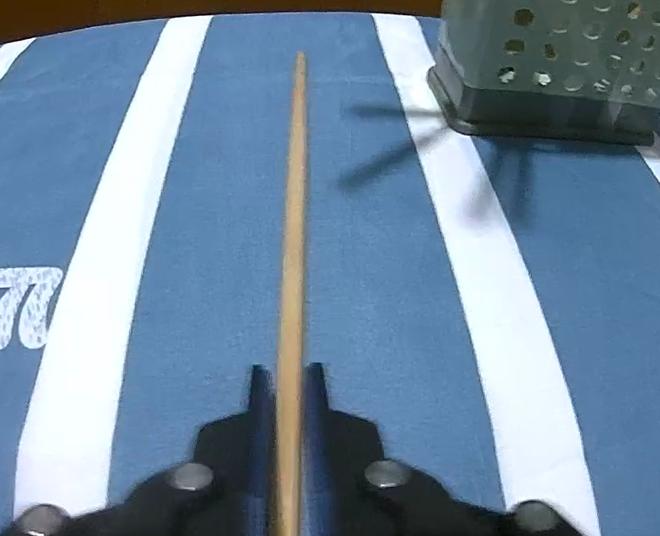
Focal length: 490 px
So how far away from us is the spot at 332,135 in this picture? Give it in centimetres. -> 20.6 centimetres or so.
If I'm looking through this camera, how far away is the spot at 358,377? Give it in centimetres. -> Close to 13.6 centimetres.
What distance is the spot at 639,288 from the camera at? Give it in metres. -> The depth is 0.162 metres.
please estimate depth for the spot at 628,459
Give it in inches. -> Approximately 4.7 inches.
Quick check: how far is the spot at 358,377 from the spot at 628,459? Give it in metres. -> 0.090 metres or so.
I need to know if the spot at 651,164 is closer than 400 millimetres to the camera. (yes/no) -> yes
